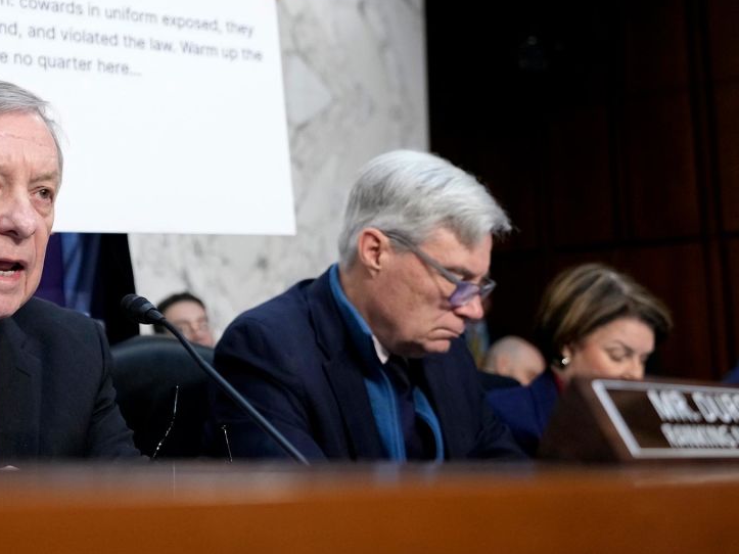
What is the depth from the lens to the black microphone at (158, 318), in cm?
201.4
